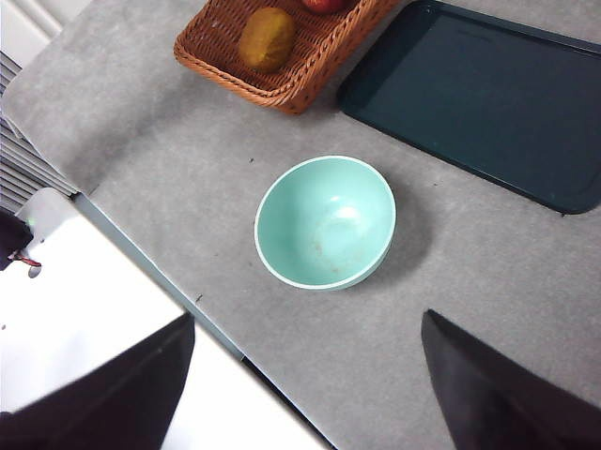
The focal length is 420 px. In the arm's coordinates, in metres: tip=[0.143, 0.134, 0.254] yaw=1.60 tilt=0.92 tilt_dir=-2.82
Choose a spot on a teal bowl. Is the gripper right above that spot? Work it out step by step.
Teal bowl: at (324, 224)
Going straight down, the gripper lands at: (414, 404)
Error right in the picture ≈ -0.064 m
Error up in the picture ≈ 0.157 m
Picture right, in the arm's axes = (cos(yaw), sin(yaw)) = (cos(1.60), sin(1.60)) = (-0.029, 1.000)
Picture up, in the arm's axes = (-sin(yaw), cos(yaw)) = (-1.000, -0.029)
Move = error right · picture right + error up · picture up = -0.064 · (-0.029, 1.000) + 0.157 · (-1.000, -0.029) = (-0.155, -0.069) m
Target = tip + move = (0.143, 0.134) + (-0.155, -0.069) = (-0.012, 0.065) m
Length of the move = √((-0.155)² + (-0.069)²) = 0.170 m
Lined up (within 0.02 m)? 0.170 ≥ 0.02, so no
